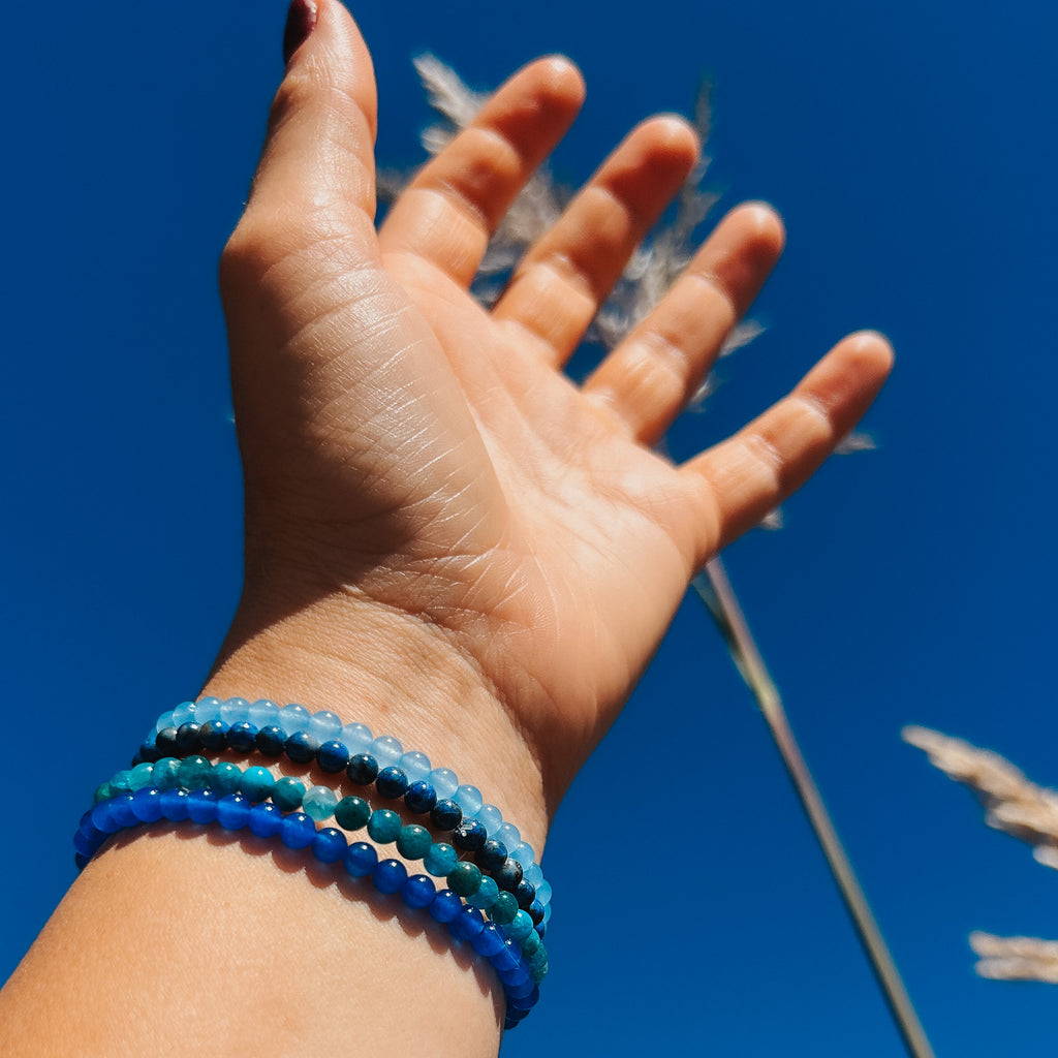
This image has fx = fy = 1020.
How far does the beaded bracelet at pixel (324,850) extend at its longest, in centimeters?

The actual length of the beaded bracelet at pixel (324,850) is close to 6.3 centimeters.

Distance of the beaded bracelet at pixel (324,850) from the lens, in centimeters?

The camera sees the beaded bracelet at pixel (324,850) at a depth of 13.3 centimeters.

